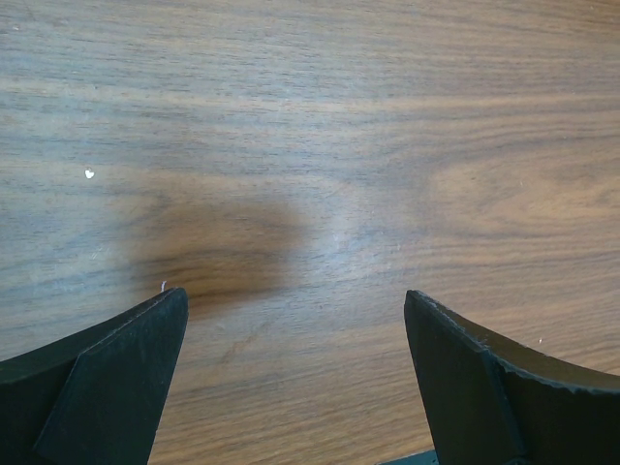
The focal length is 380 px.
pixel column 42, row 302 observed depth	17.1 cm
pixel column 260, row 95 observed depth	18.5 cm
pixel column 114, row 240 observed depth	17.6 cm
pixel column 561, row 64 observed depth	24.0 cm
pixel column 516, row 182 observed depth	24.6 cm
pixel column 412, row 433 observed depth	25.9 cm
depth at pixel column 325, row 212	20.7 cm
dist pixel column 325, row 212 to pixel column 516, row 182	13.4 cm
